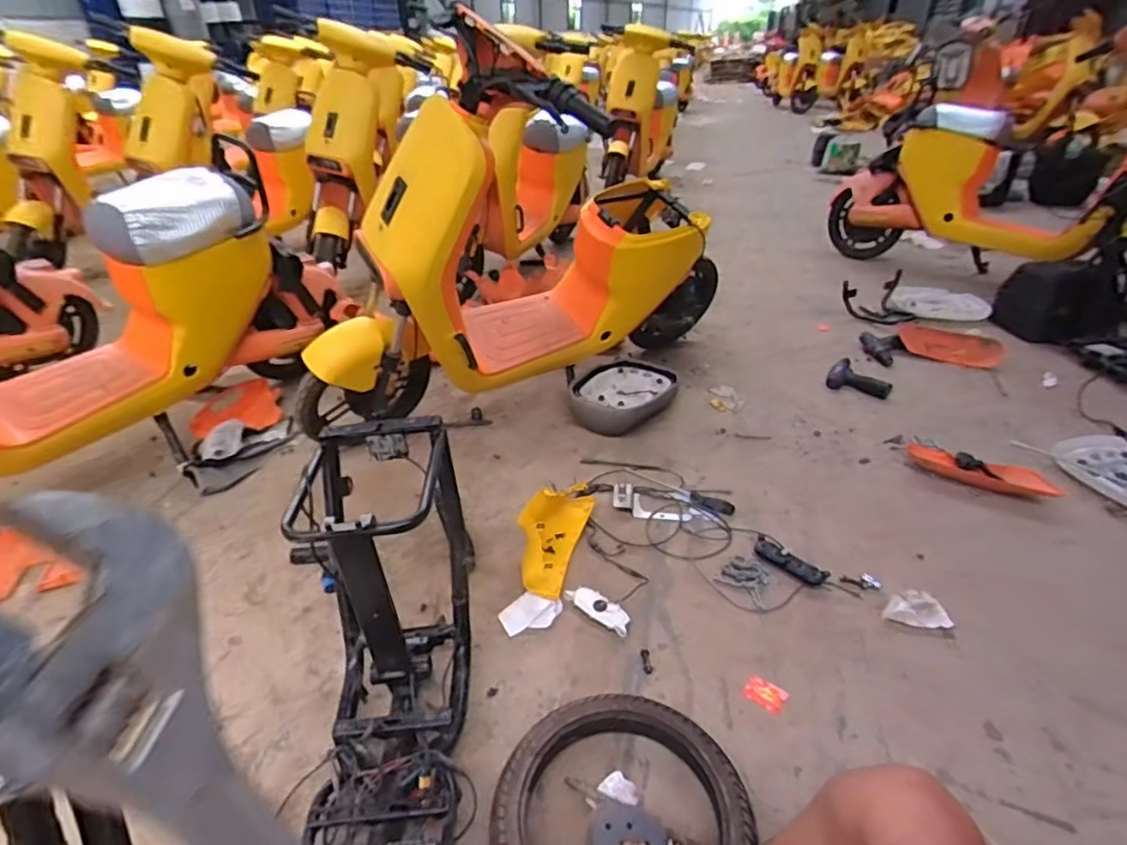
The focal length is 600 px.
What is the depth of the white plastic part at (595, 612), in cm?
121.2
